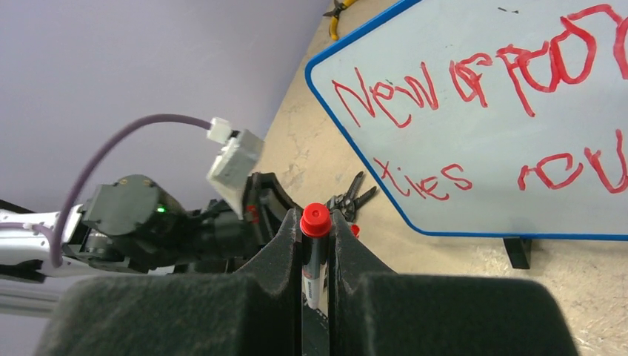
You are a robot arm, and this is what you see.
camera distance: the spot at pixel 59,250 less than the spot at pixel 125,122? Return a boolean.
=> true
Which one is more in the foreground, the spot at pixel 450,271 or the spot at pixel 342,138? Use a full sentence.
=> When the spot at pixel 450,271 and the spot at pixel 342,138 are compared by distance to the camera, the closer is the spot at pixel 450,271.
Tell me the distance between the camera and the spot at pixel 363,224. Use a full sentence.
=> From the lens, the spot at pixel 363,224 is about 17.2 inches away.
Find the distance between the spot at pixel 463,285 and the camera. Answer in a sentence.
=> The distance between the camera and the spot at pixel 463,285 comes out to 1.3 inches.
Give the 3D distance separating the spot at pixel 463,285 and the spot at pixel 363,224. Use a full sentence.
=> The actual distance between the spot at pixel 463,285 and the spot at pixel 363,224 is close to 16.1 inches.
